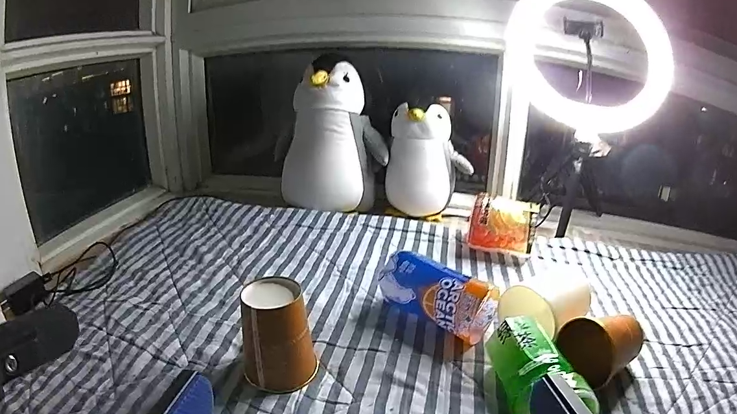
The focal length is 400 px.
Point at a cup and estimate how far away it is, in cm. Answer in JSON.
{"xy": [275, 330], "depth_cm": 32.2}
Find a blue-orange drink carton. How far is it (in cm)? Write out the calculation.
Location: (416, 283)
Opposite edges: (425, 317), (450, 268)
Apparent size = √((450 - 425)² + (317 - 268)²) = 55 px
True size ≈ 5.7 cm
Depth = focal length × true size / apparent size = 400 × 5.7 / 55 = 41.5 cm
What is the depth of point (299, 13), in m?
0.657
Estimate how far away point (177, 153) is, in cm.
85.1
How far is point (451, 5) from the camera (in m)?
0.591
